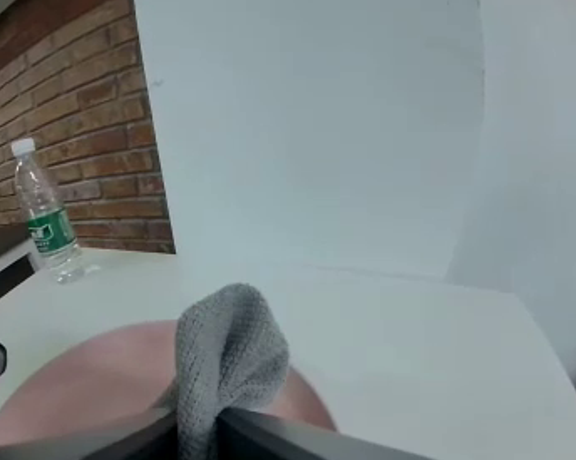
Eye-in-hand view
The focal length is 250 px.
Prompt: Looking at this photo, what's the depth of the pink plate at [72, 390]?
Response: roughly 0.130 m

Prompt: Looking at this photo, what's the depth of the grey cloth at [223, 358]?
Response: roughly 0.089 m

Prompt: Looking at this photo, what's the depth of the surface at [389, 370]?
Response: roughly 0.214 m

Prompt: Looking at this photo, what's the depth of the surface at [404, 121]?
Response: roughly 0.298 m

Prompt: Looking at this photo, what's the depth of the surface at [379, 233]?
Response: roughly 0.347 m

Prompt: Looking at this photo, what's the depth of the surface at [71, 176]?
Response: roughly 0.539 m

